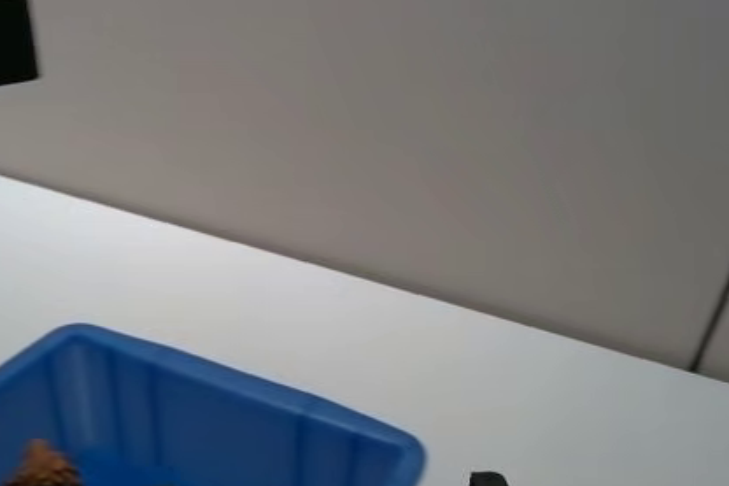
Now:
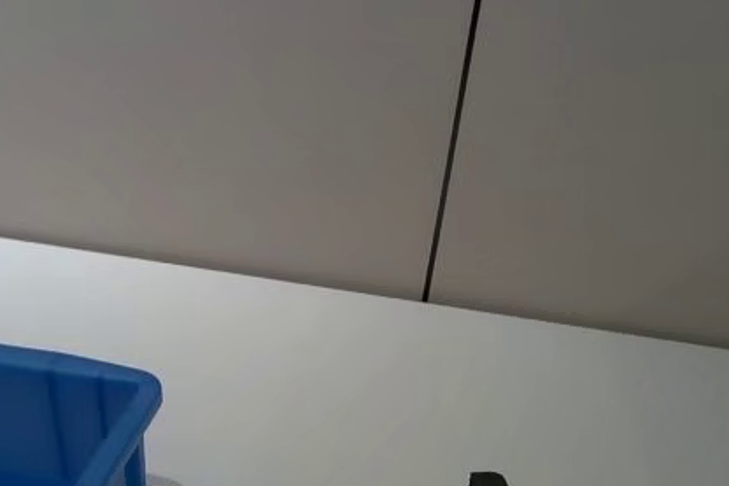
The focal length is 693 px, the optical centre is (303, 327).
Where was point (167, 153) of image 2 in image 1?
[420, 175]
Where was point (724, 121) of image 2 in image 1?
out of view
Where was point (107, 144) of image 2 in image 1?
[357, 160]
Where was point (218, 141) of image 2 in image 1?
[479, 167]
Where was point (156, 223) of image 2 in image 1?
[395, 247]
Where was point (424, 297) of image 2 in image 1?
[694, 366]
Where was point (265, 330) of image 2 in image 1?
[509, 383]
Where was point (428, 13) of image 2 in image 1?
out of view
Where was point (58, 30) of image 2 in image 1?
[327, 39]
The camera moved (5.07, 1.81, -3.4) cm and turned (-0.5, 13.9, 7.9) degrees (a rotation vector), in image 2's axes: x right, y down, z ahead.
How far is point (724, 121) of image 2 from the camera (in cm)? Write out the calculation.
Same point in image 1: out of view, so can't triangulate
Estimated depth ≈ 42.8 cm
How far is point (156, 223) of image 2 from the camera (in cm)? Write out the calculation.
Same point in image 1: (395, 247)
Lens distortion: small
With the camera's turn undone = (395, 247) rotated by (0.5, -13.9, -7.9) degrees = (214, 241)
Shift in x = 214 - 156 = 58 px
Pixels from centre = 214 - 303 = -89 px
Depth = (focal length × move right - pixels from centre × move ahead) / shift = (693 × 5.07 - (-89) × (-3.4)) / 58 = (3513.51 - 302.6) / 58 = 3210.91 / 58 = 55.4 cm
